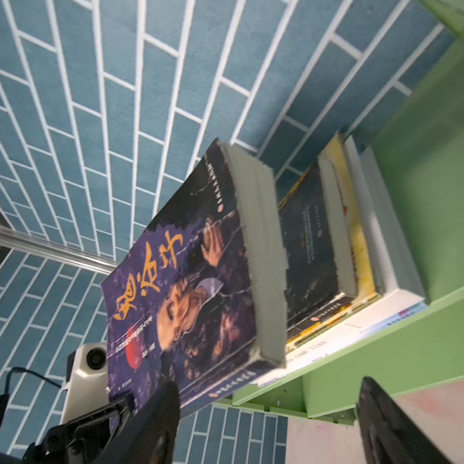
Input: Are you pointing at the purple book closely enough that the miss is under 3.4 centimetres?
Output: no
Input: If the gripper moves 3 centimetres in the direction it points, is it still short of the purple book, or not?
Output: yes
